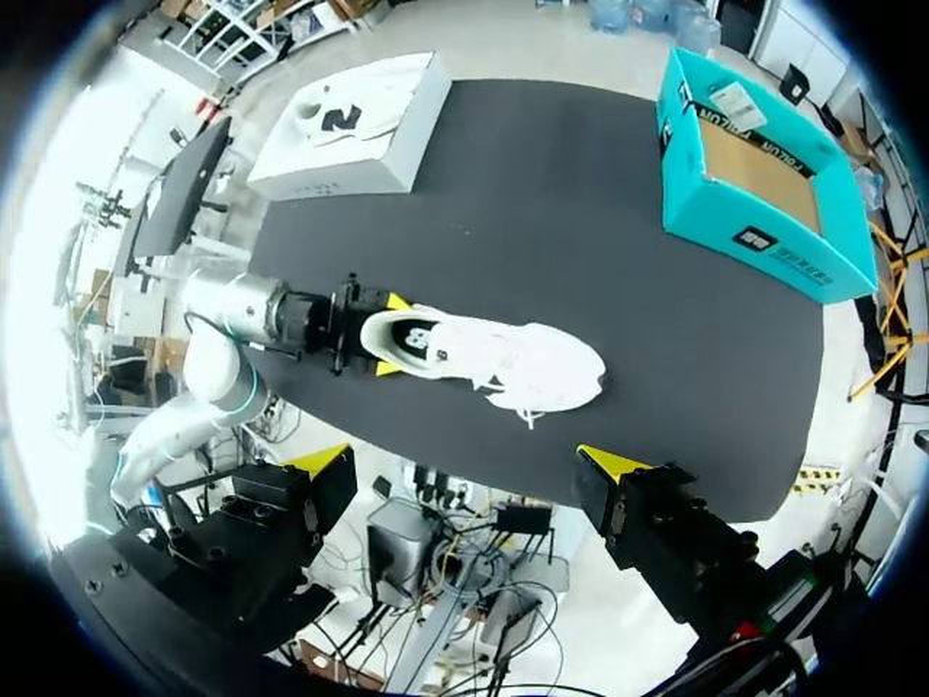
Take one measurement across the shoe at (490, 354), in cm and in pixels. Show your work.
Physical size ≈ 25.2 cm
Opposite edges: (394, 311), (591, 400)
Apparent size = √((591 − 394)² + (400 − 311)²) = 216 px
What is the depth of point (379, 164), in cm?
37.9
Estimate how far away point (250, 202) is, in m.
1.85
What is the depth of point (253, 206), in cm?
182.9
